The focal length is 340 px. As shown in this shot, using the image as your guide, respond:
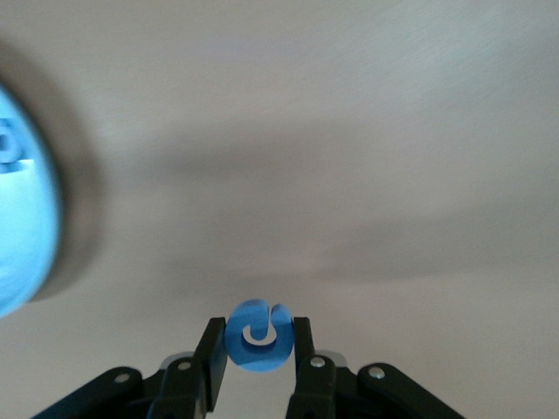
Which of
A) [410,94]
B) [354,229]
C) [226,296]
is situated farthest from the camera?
[226,296]

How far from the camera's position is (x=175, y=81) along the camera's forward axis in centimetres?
19.2

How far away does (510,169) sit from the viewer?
0.618 feet

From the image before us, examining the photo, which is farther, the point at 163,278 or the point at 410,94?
the point at 163,278

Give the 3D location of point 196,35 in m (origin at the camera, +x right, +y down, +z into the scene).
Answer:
(-0.047, -0.096, 0.184)

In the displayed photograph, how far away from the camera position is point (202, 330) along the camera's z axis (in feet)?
0.786

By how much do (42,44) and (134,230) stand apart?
0.120 metres

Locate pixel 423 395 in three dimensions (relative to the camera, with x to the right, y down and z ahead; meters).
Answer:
(0.041, 0.053, 0.097)

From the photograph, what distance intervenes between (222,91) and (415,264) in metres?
0.156

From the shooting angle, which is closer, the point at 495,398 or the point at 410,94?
the point at 410,94

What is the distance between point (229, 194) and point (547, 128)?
181 millimetres

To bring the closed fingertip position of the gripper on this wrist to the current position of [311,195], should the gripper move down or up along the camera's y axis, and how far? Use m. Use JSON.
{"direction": "up", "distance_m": 0.069}

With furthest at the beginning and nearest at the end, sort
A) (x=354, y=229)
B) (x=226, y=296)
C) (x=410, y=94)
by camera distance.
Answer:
(x=226, y=296) → (x=354, y=229) → (x=410, y=94)

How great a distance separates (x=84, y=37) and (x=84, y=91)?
0.029 meters

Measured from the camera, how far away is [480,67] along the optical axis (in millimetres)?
174

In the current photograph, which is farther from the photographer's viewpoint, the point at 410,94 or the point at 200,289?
the point at 200,289

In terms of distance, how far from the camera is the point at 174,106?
0.196m

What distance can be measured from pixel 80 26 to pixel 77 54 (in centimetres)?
1.5

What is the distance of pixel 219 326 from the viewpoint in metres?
0.149

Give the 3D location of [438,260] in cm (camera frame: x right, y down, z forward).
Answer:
(9.8, 3.1, 20.9)

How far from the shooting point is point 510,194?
194 millimetres

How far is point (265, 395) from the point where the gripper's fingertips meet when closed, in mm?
117

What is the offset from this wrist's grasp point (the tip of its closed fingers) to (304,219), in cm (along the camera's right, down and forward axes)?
(2.5, -5.4, 4.4)

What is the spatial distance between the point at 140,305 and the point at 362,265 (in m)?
0.157

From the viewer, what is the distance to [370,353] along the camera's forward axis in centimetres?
23.1

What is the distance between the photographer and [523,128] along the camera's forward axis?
18.1 cm

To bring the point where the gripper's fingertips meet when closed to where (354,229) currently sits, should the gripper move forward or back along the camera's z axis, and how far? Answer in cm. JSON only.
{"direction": "forward", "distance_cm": 4.3}
